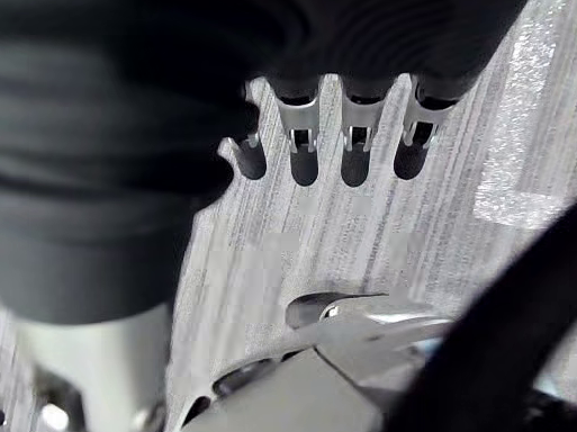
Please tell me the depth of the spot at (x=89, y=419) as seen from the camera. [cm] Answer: 6.4 centimeters
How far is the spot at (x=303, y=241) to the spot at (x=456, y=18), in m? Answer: 0.586 meters
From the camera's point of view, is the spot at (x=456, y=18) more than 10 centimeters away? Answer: no
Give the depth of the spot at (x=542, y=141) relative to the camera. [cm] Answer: 50.4 centimeters
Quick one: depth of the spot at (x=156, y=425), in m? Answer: 0.072 meters
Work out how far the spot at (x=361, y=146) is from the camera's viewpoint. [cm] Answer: 16.6 centimeters
